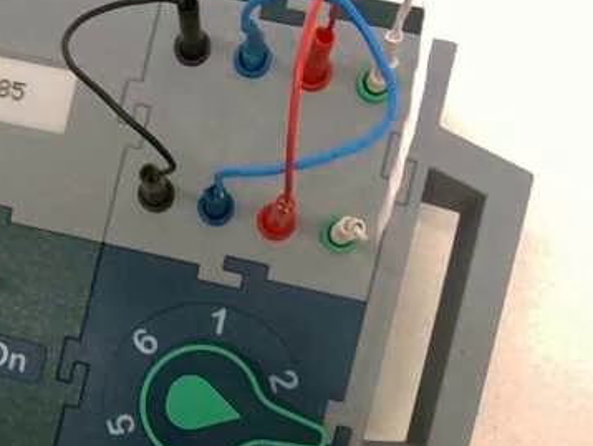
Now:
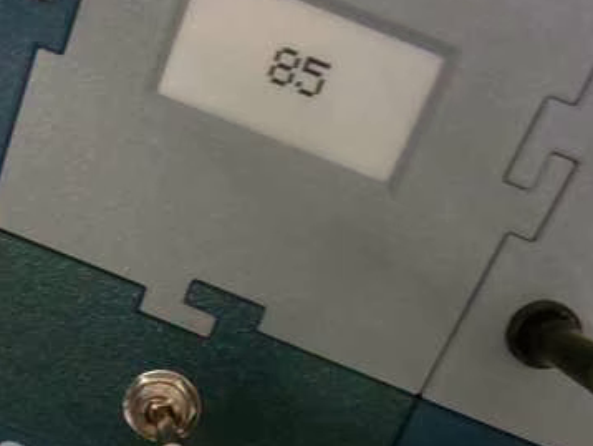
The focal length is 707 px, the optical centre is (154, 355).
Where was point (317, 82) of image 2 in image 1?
[20, 92]
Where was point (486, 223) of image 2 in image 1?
[115, 144]
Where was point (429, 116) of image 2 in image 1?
[76, 98]
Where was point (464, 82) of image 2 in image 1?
[88, 80]
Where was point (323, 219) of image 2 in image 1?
[34, 157]
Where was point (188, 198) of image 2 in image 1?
out of view
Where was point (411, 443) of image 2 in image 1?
[105, 272]
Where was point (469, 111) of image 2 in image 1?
[94, 93]
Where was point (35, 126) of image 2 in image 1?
out of view
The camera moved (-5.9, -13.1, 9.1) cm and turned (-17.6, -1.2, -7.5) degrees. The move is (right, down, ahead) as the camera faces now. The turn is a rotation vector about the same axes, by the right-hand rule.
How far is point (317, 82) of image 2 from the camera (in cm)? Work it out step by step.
Same point in image 1: (20, 92)
Lens distortion: small
With the camera's turn undone = (20, 92) rotated by (17.6, 1.2, 7.5) degrees = (69, -214)
Parallax in y = -214 - 82 = -296 px
Pixels from centre = -214 - 355 = -569 px
Depth = (focal length * move down - pixels from centre * move ahead) / parallax = (707 * (-13.1) - (-569) * 9.1) / (-296) = (-9261.7 - (-5177.9)) / (-296) = -4083.8 / (-296) = 13.8 cm
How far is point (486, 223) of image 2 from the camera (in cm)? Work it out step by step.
Same point in image 1: (115, 144)
Lens distortion: small
With the camera's turn undone = (115, 144) rotated by (17.6, 1.2, 7.5) degrees = (173, -128)
Parallax in y = -128 - 223 = -351 px
Pixels from centre = -128 - 355 = -483 px
Depth = (focal length * move down - pixels from centre * move ahead) / parallax = (707 * (-13.1) - (-483) * 9.1) / (-351) = (-9261.7 - (-4395.3)) / (-351) = -4866.4 / (-351) = 13.9 cm
